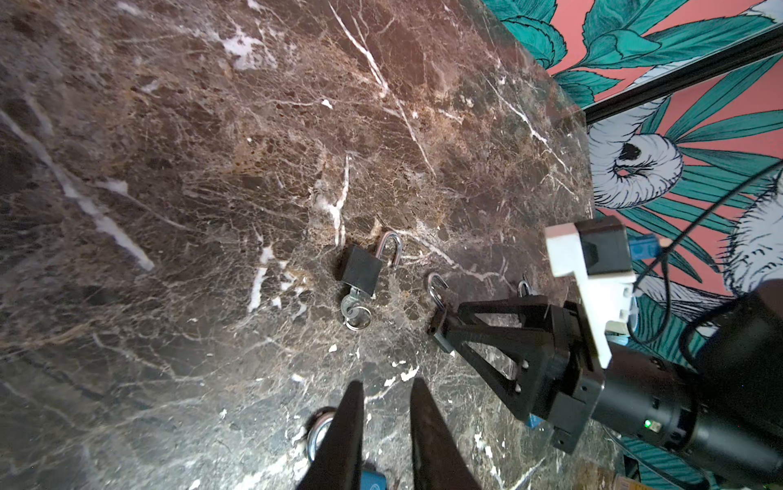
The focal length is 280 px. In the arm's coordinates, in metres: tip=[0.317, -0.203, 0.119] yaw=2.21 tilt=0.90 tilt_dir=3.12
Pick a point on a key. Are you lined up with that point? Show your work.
Key: at (354, 307)
Going straight down, the gripper lands at: (278, 350)
Gap right in the picture: about 0.051 m
Gap up in the picture: about 0.024 m
Picture right, in the arm's axes = (cos(yaw), sin(yaw)) = (cos(2.21), sin(2.21)) = (-0.597, 0.803)
Picture up, in the arm's axes = (-sin(yaw), cos(yaw)) = (-0.803, -0.597)
Move = gap right * picture right + gap up * picture up = 0.051 * (-0.597, 0.803) + 0.024 * (-0.803, -0.597) = (-0.050, 0.027) m
Target = tip + move = (0.317, -0.203) + (-0.050, 0.027) = (0.267, -0.176) m
Distance to move = sqrt((-0.050)^2 + 0.027^2) = 0.057 m
Lined up (within 0.02 m)? 0.057 >= 0.02, so no
